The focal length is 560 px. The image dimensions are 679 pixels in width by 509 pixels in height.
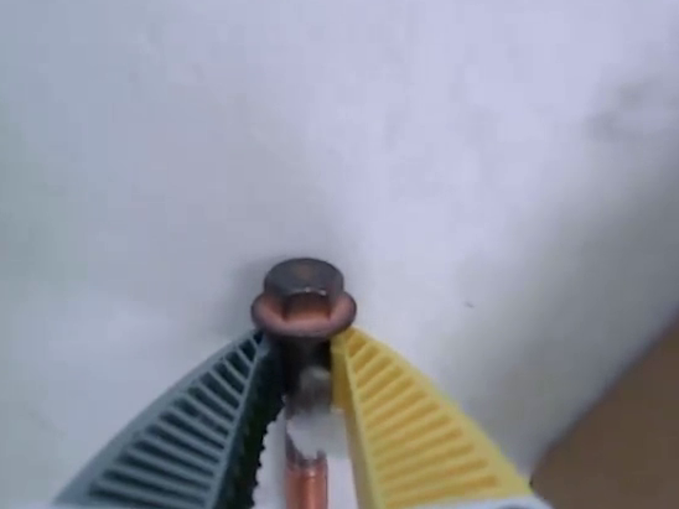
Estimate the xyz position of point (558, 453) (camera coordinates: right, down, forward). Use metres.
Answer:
(0.051, 0.047, 0.134)

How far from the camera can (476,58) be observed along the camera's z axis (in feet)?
0.331

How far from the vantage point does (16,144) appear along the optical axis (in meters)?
0.106

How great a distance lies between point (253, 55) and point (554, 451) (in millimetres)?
111

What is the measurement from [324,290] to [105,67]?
0.057 meters

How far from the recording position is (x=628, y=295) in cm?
11.9

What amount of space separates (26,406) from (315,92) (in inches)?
3.85

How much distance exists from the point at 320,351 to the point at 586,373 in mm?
61

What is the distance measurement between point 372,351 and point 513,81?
0.056 m

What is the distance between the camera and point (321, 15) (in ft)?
0.321

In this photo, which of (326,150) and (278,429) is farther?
(278,429)

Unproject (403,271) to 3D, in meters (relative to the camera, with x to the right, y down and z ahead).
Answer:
(0.013, 0.004, 0.117)

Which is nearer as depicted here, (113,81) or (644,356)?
(113,81)

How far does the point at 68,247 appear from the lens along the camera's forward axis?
11.4 cm

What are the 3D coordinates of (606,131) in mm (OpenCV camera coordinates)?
(50, -23, 106)

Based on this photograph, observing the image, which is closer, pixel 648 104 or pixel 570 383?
pixel 648 104

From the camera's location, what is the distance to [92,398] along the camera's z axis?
128 millimetres

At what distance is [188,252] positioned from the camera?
115mm

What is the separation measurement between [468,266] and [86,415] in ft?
0.307

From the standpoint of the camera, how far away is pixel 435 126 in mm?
106

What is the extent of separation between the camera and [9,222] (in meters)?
0.112
